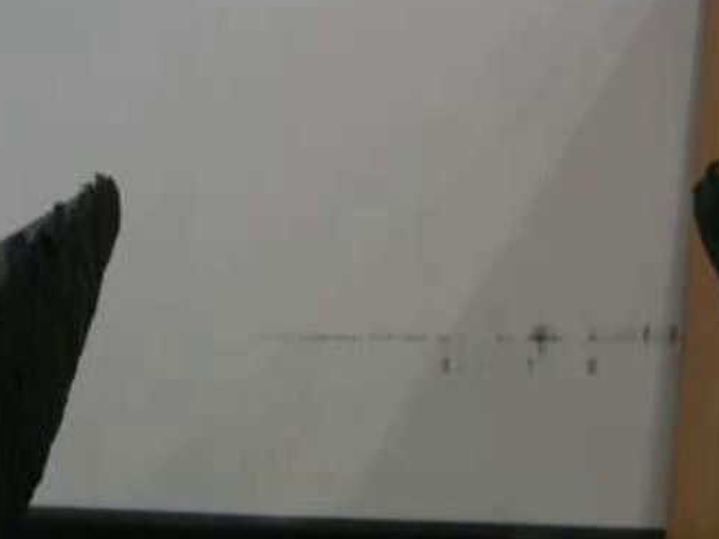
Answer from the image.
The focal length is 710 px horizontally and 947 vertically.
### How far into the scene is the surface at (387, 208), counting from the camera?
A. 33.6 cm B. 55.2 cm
B.

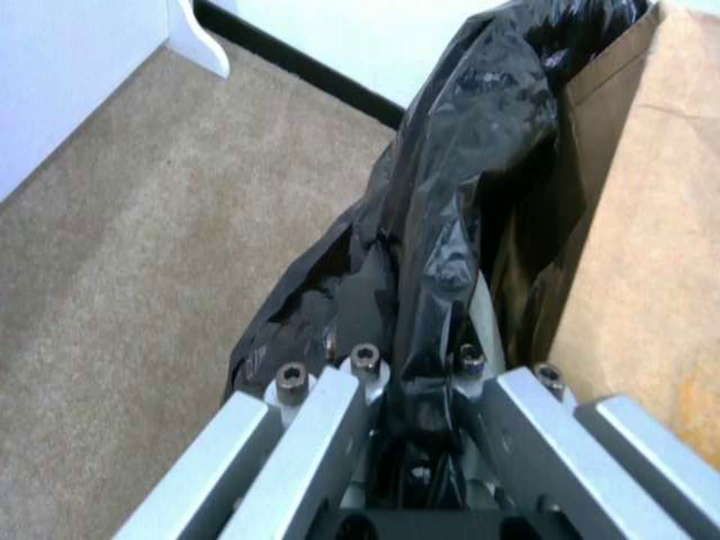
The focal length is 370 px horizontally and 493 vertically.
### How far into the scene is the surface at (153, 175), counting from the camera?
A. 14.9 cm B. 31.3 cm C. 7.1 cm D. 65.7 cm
D.

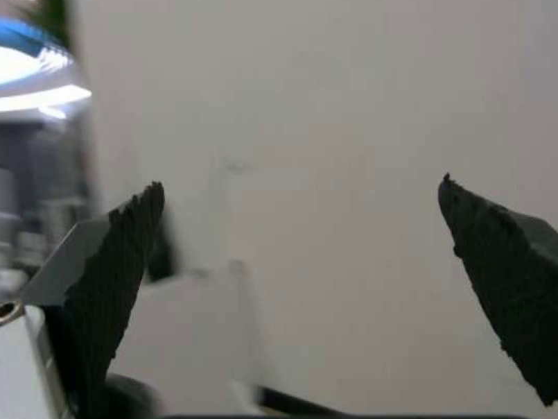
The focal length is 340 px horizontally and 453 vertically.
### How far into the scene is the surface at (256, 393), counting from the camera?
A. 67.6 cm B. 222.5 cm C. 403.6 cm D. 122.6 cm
D.

